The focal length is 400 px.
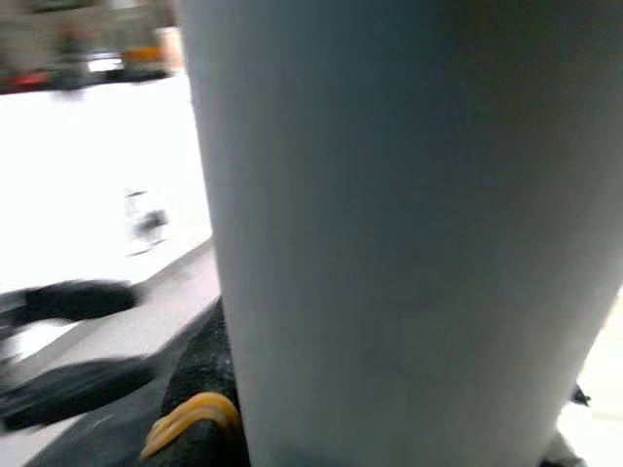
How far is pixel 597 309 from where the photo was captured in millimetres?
53

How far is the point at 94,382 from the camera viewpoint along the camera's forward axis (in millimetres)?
169

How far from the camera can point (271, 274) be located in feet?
0.171

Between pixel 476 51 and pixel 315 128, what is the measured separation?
17 millimetres

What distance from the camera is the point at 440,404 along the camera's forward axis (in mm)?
54

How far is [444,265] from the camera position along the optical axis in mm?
45

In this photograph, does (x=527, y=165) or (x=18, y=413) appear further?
(x=18, y=413)

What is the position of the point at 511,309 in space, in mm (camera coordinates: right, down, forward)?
(24, 10, 48)

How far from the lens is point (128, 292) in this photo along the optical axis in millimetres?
246

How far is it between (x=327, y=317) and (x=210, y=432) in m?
0.029

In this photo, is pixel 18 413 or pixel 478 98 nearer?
pixel 478 98

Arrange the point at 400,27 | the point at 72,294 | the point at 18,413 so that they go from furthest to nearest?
the point at 72,294, the point at 18,413, the point at 400,27

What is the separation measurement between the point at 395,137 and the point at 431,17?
0.037ft

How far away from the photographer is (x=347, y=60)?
0.039 meters

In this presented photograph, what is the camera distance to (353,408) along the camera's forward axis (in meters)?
0.057

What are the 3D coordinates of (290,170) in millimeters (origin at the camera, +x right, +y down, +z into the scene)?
(-3, -6, 45)

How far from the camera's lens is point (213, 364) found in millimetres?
68

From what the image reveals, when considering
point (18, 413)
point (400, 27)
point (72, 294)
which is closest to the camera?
point (400, 27)

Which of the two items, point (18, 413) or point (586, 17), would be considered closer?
point (586, 17)

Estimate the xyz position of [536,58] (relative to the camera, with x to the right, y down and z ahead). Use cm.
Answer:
(2.1, -1.6, 3.8)

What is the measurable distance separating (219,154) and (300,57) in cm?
1.7

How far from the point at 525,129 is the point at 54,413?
19.6cm
